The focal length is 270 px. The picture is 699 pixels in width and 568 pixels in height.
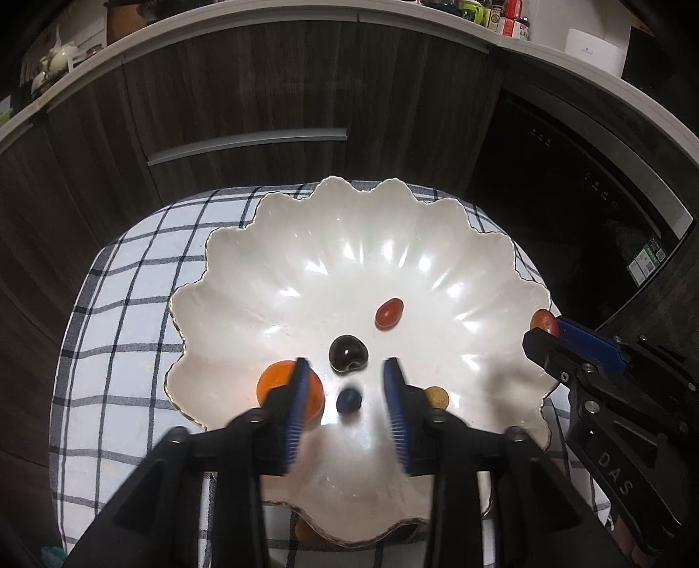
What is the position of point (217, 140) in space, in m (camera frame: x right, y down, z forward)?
(-0.346, -0.421, 0.563)

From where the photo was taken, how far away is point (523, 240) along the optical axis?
0.561 m

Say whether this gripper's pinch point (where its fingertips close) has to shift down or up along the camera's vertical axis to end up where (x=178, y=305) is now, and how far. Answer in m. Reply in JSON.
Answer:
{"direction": "up", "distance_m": 0.030}

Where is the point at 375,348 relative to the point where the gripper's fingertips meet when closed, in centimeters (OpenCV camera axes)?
(2.3, 0.6, 8.2)

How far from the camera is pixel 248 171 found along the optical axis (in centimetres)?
66.2

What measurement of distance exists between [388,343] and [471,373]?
76 mm

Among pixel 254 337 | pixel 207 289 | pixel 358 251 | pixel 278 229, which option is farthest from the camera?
pixel 358 251

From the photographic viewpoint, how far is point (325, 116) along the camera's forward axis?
1.873 feet

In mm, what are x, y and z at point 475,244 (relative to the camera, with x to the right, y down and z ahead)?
(121, -51, 227)

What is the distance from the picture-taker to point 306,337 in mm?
215

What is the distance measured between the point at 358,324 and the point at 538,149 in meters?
0.600

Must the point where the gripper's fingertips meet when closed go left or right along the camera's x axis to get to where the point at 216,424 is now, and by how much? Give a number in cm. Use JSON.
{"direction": "left", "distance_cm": 7.6}

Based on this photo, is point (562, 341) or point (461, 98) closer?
point (562, 341)

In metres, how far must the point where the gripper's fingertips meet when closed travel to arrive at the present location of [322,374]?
0.072

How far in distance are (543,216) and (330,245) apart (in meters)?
0.537

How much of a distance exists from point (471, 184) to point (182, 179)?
892 mm

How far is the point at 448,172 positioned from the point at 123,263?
86.5 cm

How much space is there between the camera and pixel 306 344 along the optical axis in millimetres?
211

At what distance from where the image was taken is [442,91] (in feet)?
1.709

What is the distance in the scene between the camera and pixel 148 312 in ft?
0.701

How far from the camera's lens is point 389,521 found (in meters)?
0.100

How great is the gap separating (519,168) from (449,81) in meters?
0.294

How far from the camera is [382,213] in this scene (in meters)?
0.251

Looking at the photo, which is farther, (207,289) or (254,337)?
(254,337)

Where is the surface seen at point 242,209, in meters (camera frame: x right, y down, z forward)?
(-0.131, -0.112, 0.306)

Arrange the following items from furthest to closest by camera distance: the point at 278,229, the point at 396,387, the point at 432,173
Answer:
the point at 432,173, the point at 278,229, the point at 396,387

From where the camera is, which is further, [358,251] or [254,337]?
[358,251]
